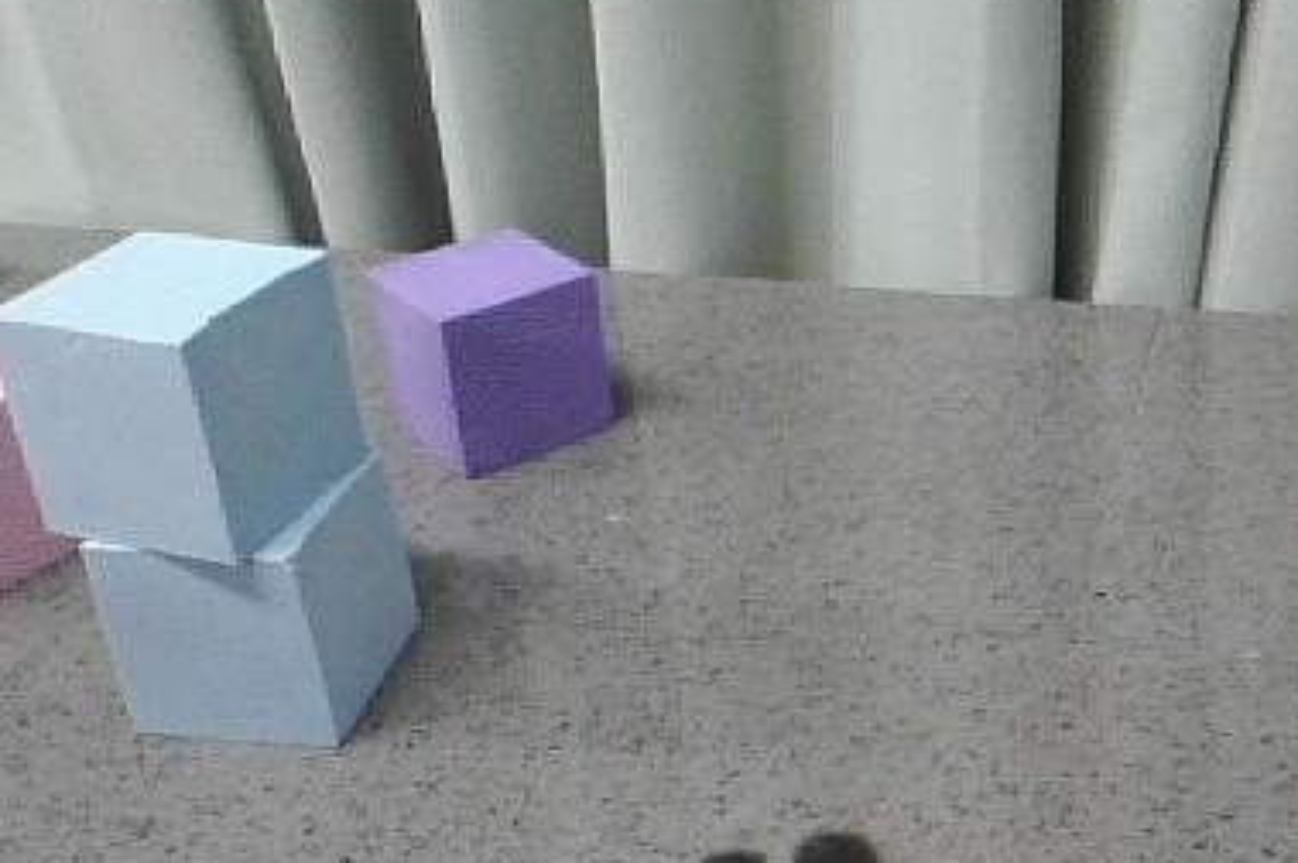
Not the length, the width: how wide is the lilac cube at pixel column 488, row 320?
7.8 centimeters.

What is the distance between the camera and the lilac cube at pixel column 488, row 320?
56.0 centimeters.

